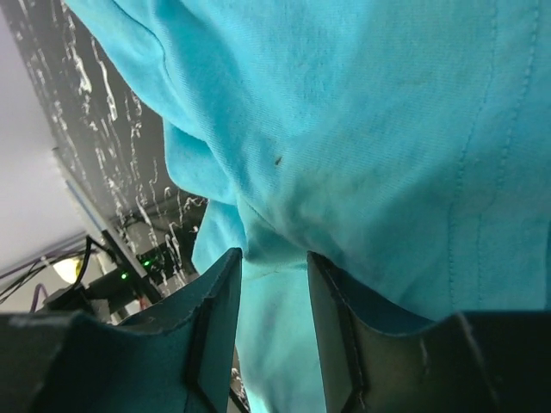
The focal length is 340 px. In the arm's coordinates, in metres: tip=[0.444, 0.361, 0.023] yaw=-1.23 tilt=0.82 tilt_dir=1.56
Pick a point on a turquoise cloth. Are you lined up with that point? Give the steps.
Turquoise cloth: pixel (368, 133)
Going straight down, the gripper lands at: (284, 247)
Gap right in the picture ≈ 0.030 m
Gap up in the picture ≈ 0.061 m
Picture right, in the arm's axes = (cos(yaw), sin(yaw)) = (cos(-1.23), sin(-1.23)) = (0.334, -0.942)
Picture up, in the arm's axes = (-sin(yaw), cos(yaw)) = (0.942, 0.334)
Move = gap right * picture right + gap up * picture up = 0.030 * (0.334, -0.942) + 0.061 * (0.942, 0.334) = (0.067, -0.008) m
Target = tip + move = (0.444, 0.361) + (0.067, -0.008) = (0.511, 0.353) m
Distance to move = sqrt(0.067^2 + (-0.008)^2) = 0.067 m
Lined up (within 0.02 m)? 0.067 >= 0.02, so no
